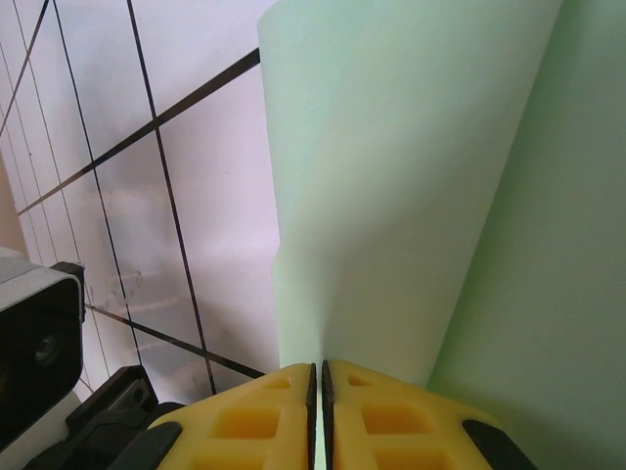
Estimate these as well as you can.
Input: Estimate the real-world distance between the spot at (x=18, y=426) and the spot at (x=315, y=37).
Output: 13.2 cm
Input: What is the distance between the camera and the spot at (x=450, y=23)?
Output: 6.2 cm
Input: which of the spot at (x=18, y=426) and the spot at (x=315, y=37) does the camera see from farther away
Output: The spot at (x=18, y=426)
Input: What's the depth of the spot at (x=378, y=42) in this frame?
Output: 7.2 cm
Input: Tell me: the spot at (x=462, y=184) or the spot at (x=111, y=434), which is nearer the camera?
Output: The spot at (x=462, y=184)
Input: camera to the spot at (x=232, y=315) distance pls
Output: 14.5 cm
